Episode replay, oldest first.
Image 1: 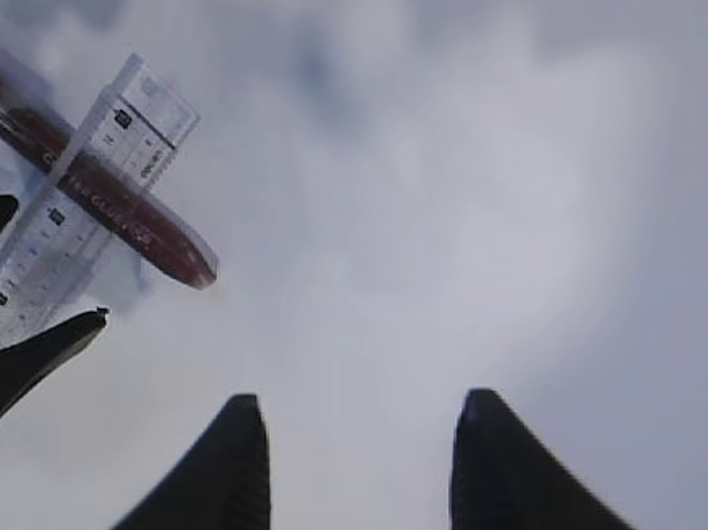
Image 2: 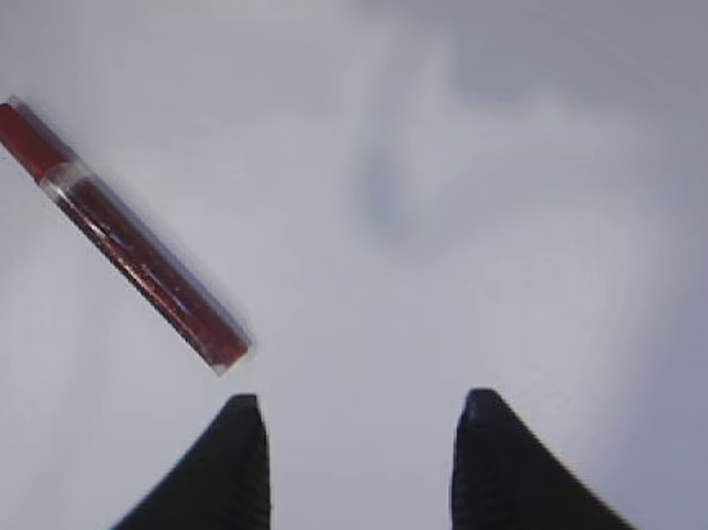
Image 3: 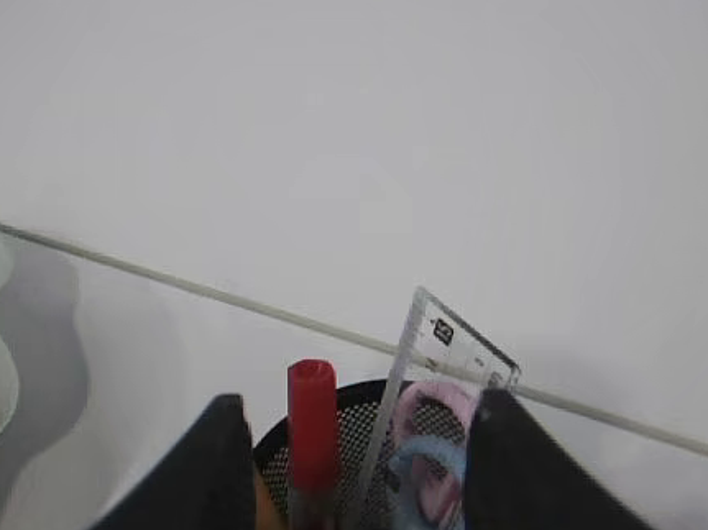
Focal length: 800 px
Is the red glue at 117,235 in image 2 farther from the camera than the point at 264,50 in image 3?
nope
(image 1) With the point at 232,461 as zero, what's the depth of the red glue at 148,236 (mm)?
178 mm
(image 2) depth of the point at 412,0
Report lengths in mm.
258 mm
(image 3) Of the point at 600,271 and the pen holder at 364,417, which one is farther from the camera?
the point at 600,271
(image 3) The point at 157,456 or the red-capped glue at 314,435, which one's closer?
the red-capped glue at 314,435
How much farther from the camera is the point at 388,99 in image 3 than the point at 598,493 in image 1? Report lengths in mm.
175 mm
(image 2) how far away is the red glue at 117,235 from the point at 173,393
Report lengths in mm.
66 mm
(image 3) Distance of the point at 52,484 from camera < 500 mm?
yep
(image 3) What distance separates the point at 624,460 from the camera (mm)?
306 mm
